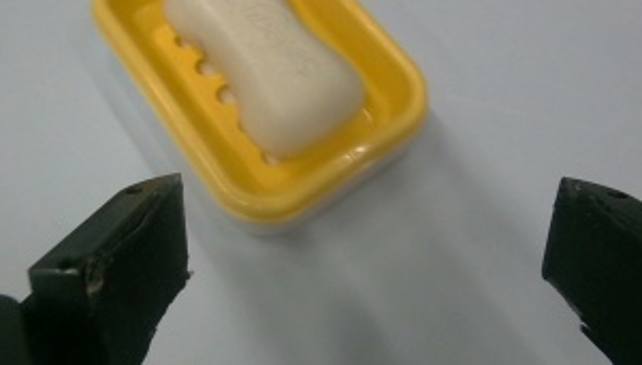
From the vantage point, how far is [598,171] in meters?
0.22

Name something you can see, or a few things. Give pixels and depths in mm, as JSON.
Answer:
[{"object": "soap", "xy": [263, 52], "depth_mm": 174}, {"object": "dish", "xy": [338, 182], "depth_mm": 167}]

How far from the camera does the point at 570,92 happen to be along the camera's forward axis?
230 mm

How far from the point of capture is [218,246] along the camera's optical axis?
0.622 feet

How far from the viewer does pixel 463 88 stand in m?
0.23

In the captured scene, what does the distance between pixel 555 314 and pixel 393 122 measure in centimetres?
10.5

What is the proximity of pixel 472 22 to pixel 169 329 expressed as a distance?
0.674 ft

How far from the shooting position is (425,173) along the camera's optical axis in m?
0.21

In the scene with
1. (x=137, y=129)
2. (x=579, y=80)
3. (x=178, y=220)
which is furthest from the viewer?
(x=579, y=80)

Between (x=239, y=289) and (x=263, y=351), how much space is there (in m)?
0.03

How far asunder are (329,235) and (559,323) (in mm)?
101

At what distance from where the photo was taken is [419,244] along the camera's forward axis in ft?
0.65

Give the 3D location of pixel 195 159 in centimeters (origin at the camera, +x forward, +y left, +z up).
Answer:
(16.6, 4.5, 0.8)

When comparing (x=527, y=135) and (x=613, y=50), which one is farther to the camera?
(x=613, y=50)

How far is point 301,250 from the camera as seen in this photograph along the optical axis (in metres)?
0.19

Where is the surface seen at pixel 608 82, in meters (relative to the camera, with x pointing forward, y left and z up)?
(0.234, -0.146, 0.051)

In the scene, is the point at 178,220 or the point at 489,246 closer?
the point at 178,220

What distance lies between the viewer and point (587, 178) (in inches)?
8.44
